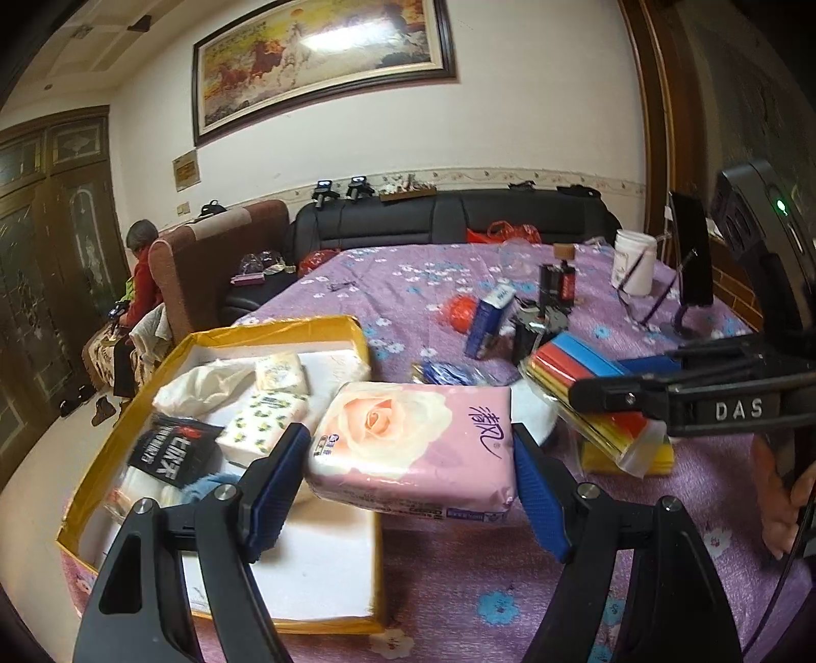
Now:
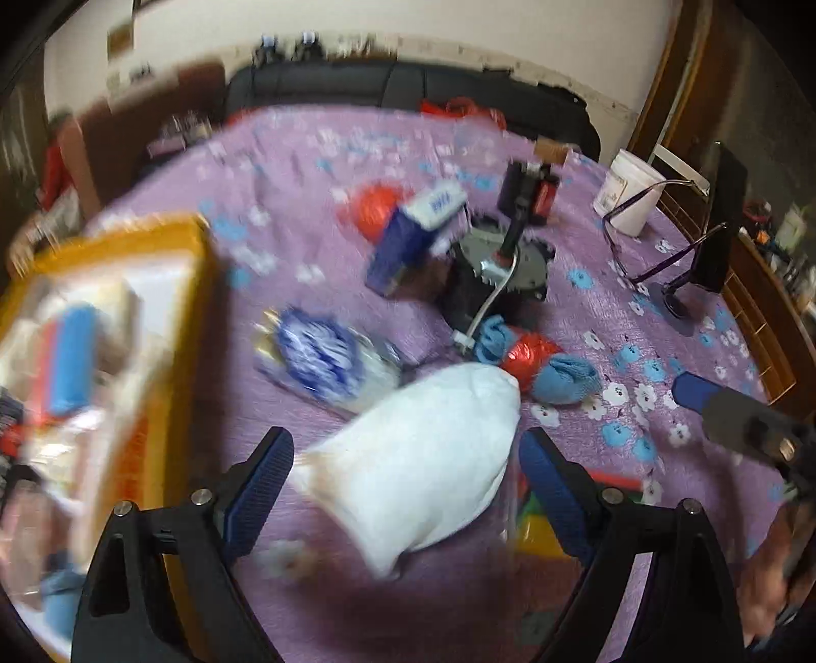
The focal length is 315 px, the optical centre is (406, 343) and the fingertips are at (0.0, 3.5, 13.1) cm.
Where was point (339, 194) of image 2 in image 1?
[432, 307]
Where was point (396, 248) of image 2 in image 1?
[481, 324]
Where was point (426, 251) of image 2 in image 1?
[499, 326]
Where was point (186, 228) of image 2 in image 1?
[343, 320]
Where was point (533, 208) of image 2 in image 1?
[561, 294]
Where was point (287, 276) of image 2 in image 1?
[413, 353]
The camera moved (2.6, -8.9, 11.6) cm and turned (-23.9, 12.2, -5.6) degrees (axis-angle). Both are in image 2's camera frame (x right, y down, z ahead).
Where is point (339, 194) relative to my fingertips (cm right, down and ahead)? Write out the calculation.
Same point in image 1: (432, 307)
Lens distortion: too large to triangulate
Estimated depth ≈ 28.7 cm
Right of the camera ≈ -6.7 cm
Down from the camera ≈ -15.0 cm
Offset = (right, down, depth) - fingertips = (-6.7, -15.0, 28.7) - (0.0, 3.5, 13.1) = (-6.7, -18.5, 15.6) cm
Between the fingers? no
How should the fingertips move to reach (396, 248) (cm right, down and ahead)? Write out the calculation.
Same point in image 1: (481, 324)
Lens distortion: small
Corrected for the turn = (481, 324) rotated by (23.9, -12.2, 5.6) degrees = (425, 188)
Disparity in y = 188 - 248 = -60 px
Pixels from centre = 188 - 343 = -155 px
Depth = (focal length × move down - pixels from centre × move ahead) / disparity = (315 × (-8.9) - (-155) × 11.6) / (-60) = (-2803.5 - (-1798)) / (-60) = -1005.5 / (-60) = 16.8 cm
Right of the camera ≈ -0.6 cm
Down from the camera ≈ -5.2 cm
Offset = (right, down, depth) - fingertips = (-0.6, -5.2, 16.8) - (0.0, 3.5, 13.1) = (-0.6, -8.7, 3.7) cm
Between the fingers? no
